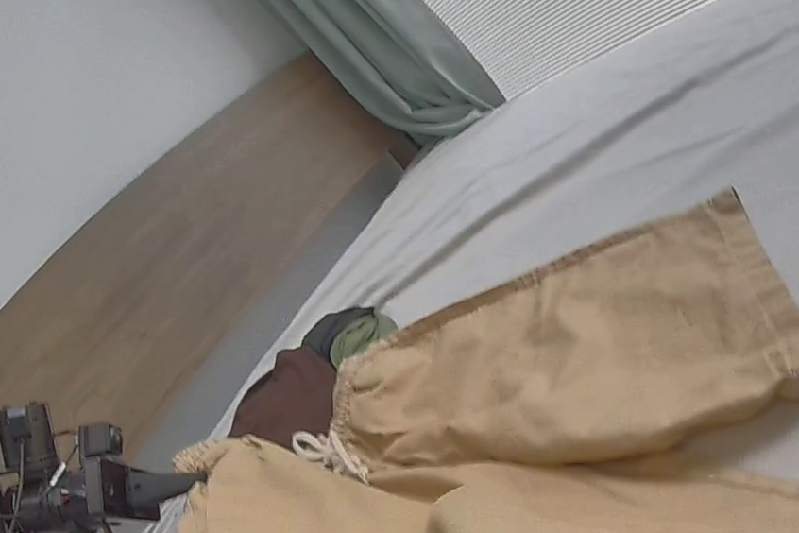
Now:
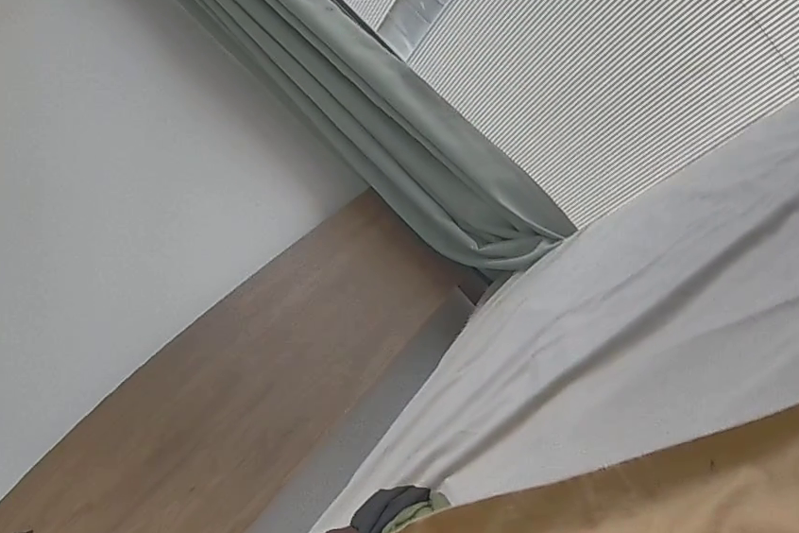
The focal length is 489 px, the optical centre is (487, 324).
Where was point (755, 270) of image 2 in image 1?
[654, 130]
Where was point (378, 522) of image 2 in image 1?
[327, 339]
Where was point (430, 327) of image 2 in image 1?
[361, 187]
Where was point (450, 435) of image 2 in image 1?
[391, 268]
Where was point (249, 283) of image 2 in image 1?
[192, 139]
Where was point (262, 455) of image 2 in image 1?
[208, 300]
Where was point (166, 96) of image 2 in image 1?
out of view
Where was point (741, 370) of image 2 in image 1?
[632, 199]
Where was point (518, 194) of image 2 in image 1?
[453, 63]
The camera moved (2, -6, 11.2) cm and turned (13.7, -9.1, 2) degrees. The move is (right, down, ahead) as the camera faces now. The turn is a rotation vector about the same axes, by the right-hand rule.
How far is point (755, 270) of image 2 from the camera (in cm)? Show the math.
In image 1: (654, 130)
Lens distortion: too large to triangulate
Depth ≈ 47.4 cm
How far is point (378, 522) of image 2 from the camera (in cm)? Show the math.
In image 1: (327, 339)
Lens distortion: too large to triangulate
Depth ≈ 58.3 cm
